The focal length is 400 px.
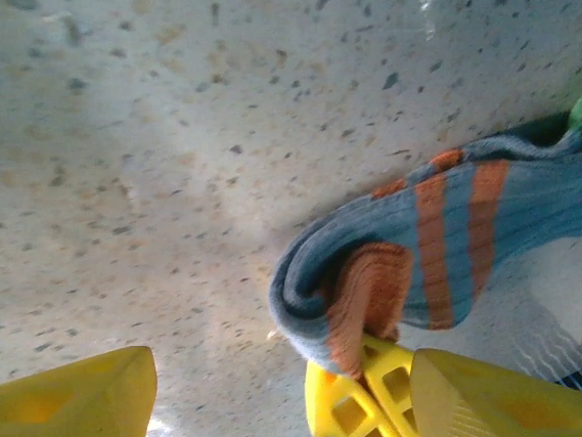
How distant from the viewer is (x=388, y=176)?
120 millimetres

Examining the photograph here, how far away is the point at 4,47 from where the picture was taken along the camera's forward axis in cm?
6.1

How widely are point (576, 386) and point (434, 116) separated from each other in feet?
2.570

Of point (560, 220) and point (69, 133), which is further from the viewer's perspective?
point (560, 220)

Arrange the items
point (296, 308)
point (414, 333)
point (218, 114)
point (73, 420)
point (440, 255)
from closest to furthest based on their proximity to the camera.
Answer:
point (73, 420) < point (218, 114) < point (296, 308) < point (440, 255) < point (414, 333)

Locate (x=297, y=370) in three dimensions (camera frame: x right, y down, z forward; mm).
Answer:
(3, 79, 207)

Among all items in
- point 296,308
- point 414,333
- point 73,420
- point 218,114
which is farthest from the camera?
point 414,333

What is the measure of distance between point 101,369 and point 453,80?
10.5 centimetres

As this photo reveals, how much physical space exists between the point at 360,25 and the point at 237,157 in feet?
0.127

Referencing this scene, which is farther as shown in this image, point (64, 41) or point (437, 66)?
point (437, 66)

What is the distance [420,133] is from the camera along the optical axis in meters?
0.112

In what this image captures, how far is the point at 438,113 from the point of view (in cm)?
10.9

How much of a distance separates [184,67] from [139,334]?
93 mm

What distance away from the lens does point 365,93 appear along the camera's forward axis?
9.5 cm

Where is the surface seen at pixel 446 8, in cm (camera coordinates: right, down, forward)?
(3.3, -4.5, 8.7)

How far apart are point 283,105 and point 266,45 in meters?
0.015

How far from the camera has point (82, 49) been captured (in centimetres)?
6.6

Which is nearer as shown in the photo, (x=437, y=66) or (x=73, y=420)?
(x=73, y=420)

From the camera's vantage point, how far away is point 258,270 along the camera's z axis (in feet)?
0.426

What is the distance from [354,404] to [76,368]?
10.2cm

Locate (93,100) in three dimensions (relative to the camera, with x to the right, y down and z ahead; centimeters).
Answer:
(-3.7, -2.2, 7.2)

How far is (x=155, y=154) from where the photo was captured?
8.5 centimetres

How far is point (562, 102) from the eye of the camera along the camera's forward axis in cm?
12.6
